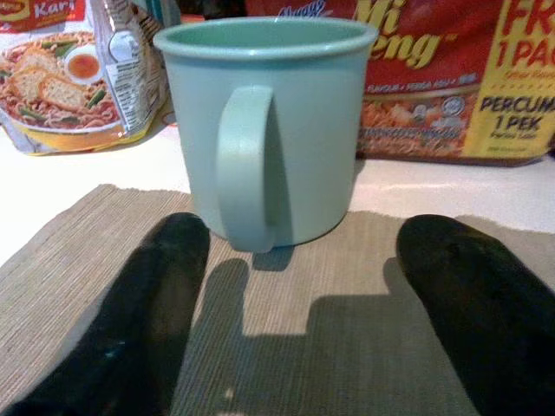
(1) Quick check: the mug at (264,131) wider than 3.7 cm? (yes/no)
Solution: yes
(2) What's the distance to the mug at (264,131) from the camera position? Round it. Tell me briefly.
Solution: The mug at (264,131) is at a depth of 10 cm.
